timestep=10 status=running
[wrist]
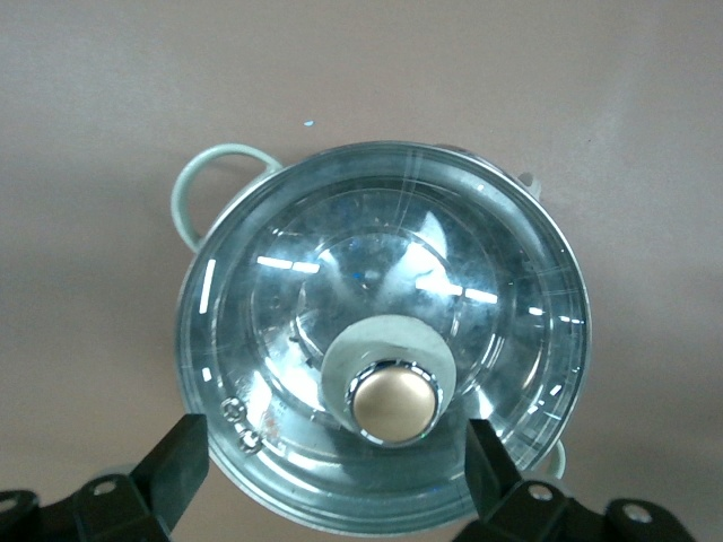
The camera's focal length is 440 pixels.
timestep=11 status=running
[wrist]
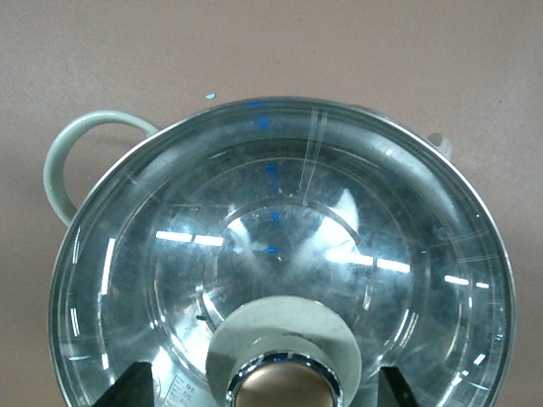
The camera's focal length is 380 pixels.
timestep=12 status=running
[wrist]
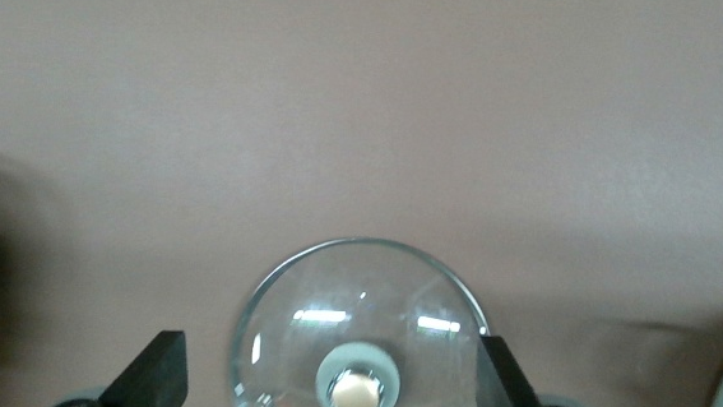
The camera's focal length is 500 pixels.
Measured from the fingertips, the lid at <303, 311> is 29.9 cm away.
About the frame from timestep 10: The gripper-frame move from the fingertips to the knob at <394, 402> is 2.4 cm right, 0.3 cm up and 3.1 cm forward.
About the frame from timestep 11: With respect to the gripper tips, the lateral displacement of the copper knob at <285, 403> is 0.9 cm right.
